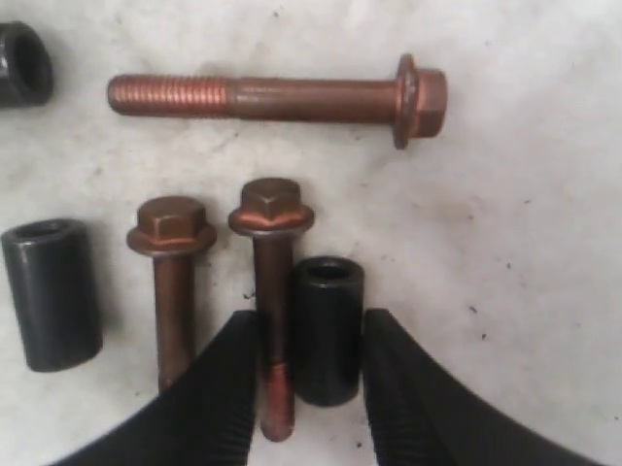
1. What's the distance to the short black cylindrical sleeve at pixel (329, 331) from the camera position? Use a full sentence.
From where the picture was taken, the short black cylindrical sleeve at pixel (329, 331) is about 113 mm away.
2. How far does the camera sit from the longer copper bolt at pixel (277, 97)? Use a full sentence.
The distance from the camera to the longer copper bolt at pixel (277, 97) is 106 mm.
3. Guess how far the copper hex-head bolt at pixel (273, 244) is from the lens. Use a full sentence.
From where the picture was taken, the copper hex-head bolt at pixel (273, 244) is about 112 mm away.
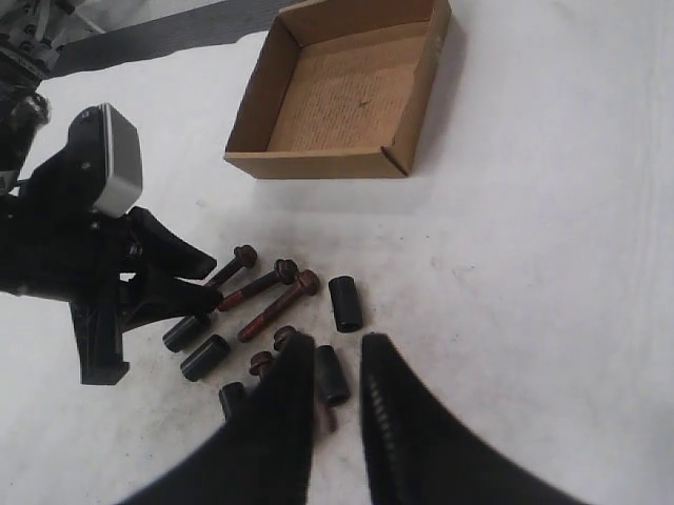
4. What's the distance to the cardboard box at pixel (317, 162) from the camera position? Use a full sentence.
From where the picture was taken, the cardboard box at pixel (317, 162) is about 381 mm away.
5. How far does the camera sit from the surface at (570, 475)? Use a full sentence.
The distance from the camera to the surface at (570, 475) is 247 mm.
6. Guess how far the surface at (218, 41) is from the lens. Use a full sentence.
From where the picture was taken, the surface at (218, 41) is about 577 mm away.
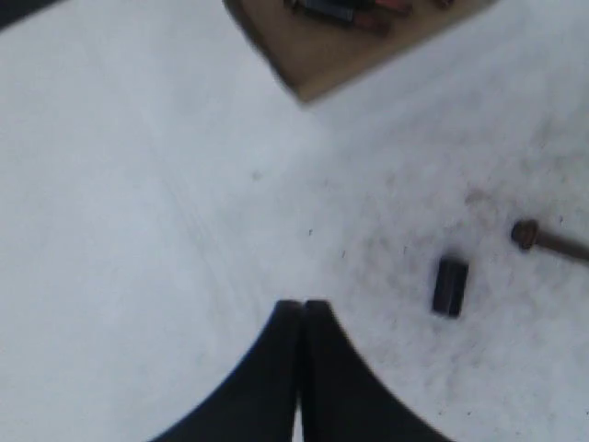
7. What's the distance to the surface at (279, 238) from the camera position? Use a full sentence.
From where the picture was taken, the surface at (279, 238) is about 318 mm away.
8. How far does the camera sit from the sleeve at pixel (450, 286)? Use a full sentence.
The distance from the camera to the sleeve at pixel (450, 286) is 290 mm.
9. Guess how far the surface at (153, 126) is from the lens. Use a full sentence.
From where the picture was taken, the surface at (153, 126) is about 329 mm away.
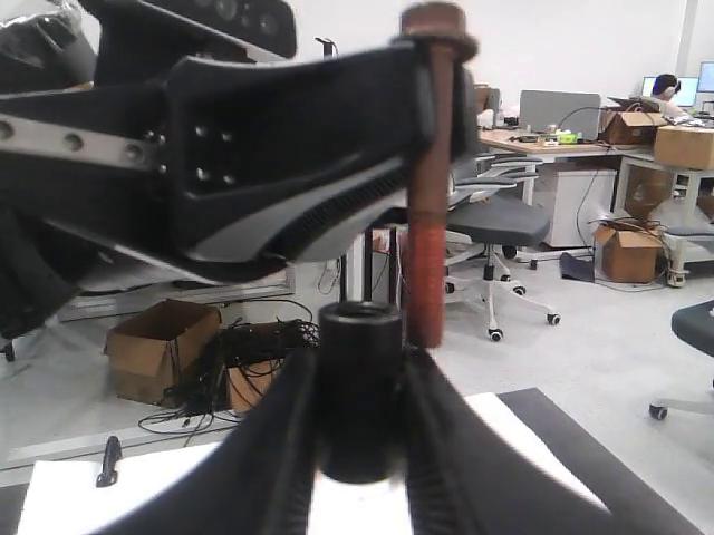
10. What's the distance to the surface at (63, 321) from the camera position? Use a full sentence.
From where the picture was taken, the surface at (63, 321) is about 2742 mm away.
11. How far does the camera sit from the bolt at pixel (427, 255)? Use a full sentence.
The distance from the camera to the bolt at pixel (427, 255) is 114 mm.
12. Guess how far the black sleeve at pixel (360, 334) is from the lens. Use a full sentence.
From where the picture was taken, the black sleeve at pixel (360, 334) is about 103 mm away.
